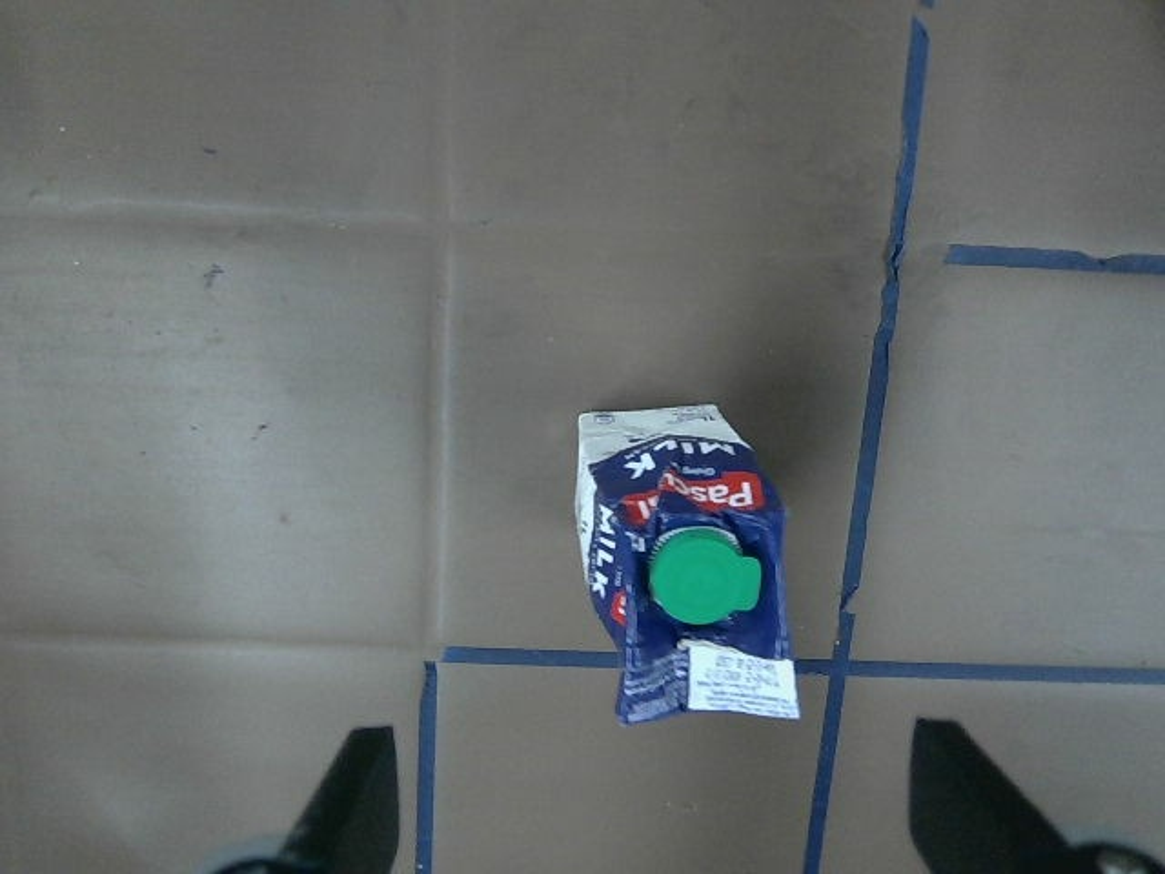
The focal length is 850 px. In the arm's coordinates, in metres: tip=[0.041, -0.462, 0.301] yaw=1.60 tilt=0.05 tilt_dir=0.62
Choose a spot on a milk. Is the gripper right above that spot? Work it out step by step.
Milk: pixel (692, 567)
Going straight down, the gripper lands at: (612, 553)
Gap right in the image ≈ 0.026 m
Gap up in the image ≈ -0.004 m
Image right, in the arm's axes = (cos(yaw), sin(yaw)) = (cos(1.60), sin(1.60)) = (-0.029, 1.000)
Image up, in the arm's axes = (-sin(yaw), cos(yaw)) = (-1.000, -0.029)
Move = gap right × image right + gap up × image up = 0.026 × (-0.029, 1.000) + (-0.004) × (-1.000, -0.029) = (0.003, 0.026) m
Goal = tip + move = (0.041, -0.462) + (0.003, 0.026) = (0.044, -0.436) m
Distance to move = √(0.003² + 0.026²) = 0.026 m
Lined up (within 0.02 m)? 0.026 ≥ 0.02, so no
